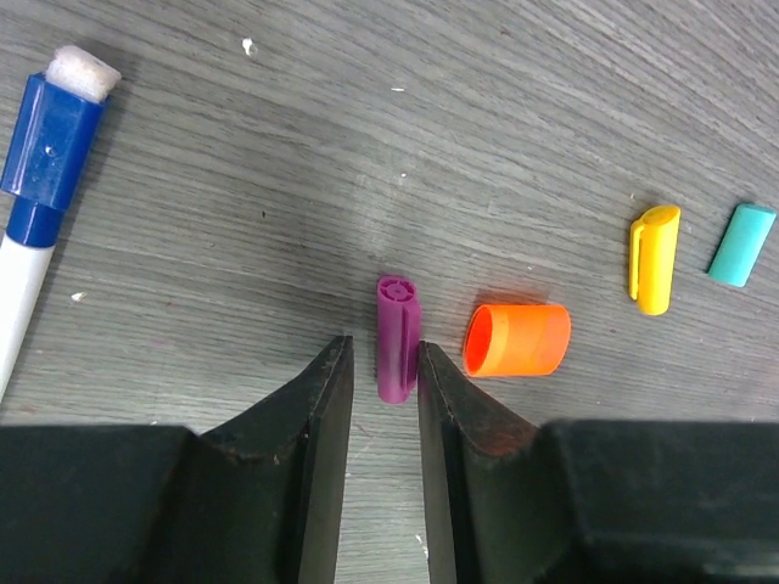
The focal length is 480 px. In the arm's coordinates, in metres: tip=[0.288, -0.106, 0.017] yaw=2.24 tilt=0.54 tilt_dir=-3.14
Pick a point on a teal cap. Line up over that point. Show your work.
Teal cap: at (750, 224)
Where the gripper would land: (382, 347)
Gap right in the image ≈ 0.143 m
Gap up in the image ≈ 0.028 m
Image right, in the arm's axes = (cos(yaw), sin(yaw)) = (cos(2.24), sin(2.24)) = (-0.620, 0.784)
Image up, in the arm's axes = (-sin(yaw), cos(yaw)) = (-0.784, -0.620)
Move = gap right × image right + gap up × image up = 0.143 × (-0.620, 0.784) + 0.028 × (-0.784, -0.620) = (-0.111, 0.095) m
Target = tip + move = (0.288, -0.106) + (-0.111, 0.095) = (0.177, -0.011) m
Distance to move = √((-0.111)² + 0.095²) = 0.146 m
Lined up before moving (within 0.02 m)? 0.146 ≥ 0.02, so no
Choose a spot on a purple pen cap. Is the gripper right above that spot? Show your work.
Purple pen cap: at (396, 292)
Where the gripper would land: (382, 347)
Gap right in the image ≈ 0.003 m
Gap up in the image ≈ 0.019 m
Image right, in the arm's axes = (cos(yaw), sin(yaw)) = (cos(2.24), sin(2.24)) = (-0.620, 0.784)
Image up, in the arm's axes = (-sin(yaw), cos(yaw)) = (-0.784, -0.620)
Move = gap right × image right + gap up × image up = 0.003 × (-0.620, 0.784) + 0.019 × (-0.784, -0.620) = (-0.017, -0.009) m
Target = tip + move = (0.288, -0.106) + (-0.017, -0.009) = (0.271, -0.115) m
Distance to move = √((-0.017)² + (-0.009)²) = 0.019 m
Lined up (within 0.02 m)? 0.019 < 0.02, so yes
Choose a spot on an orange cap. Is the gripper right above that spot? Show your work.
Orange cap: at (517, 340)
Where the gripper would land: (382, 347)
Gap right in the image ≈ 0.043 m
Gap up in the image ≈ 0.001 m
Image right, in the arm's axes = (cos(yaw), sin(yaw)) = (cos(2.24), sin(2.24)) = (-0.620, 0.784)
Image up, in the arm's axes = (-sin(yaw), cos(yaw)) = (-0.784, -0.620)
Move = gap right × image right + gap up × image up = 0.043 × (-0.620, 0.784) + 0.001 × (-0.784, -0.620) = (-0.027, 0.033) m
Target = tip + move = (0.288, -0.106) + (-0.027, 0.033) = (0.261, -0.073) m
Distance to move = √((-0.027)² + 0.033²) = 0.043 m
Lined up (within 0.02 m)? 0.043 ≥ 0.02, so no
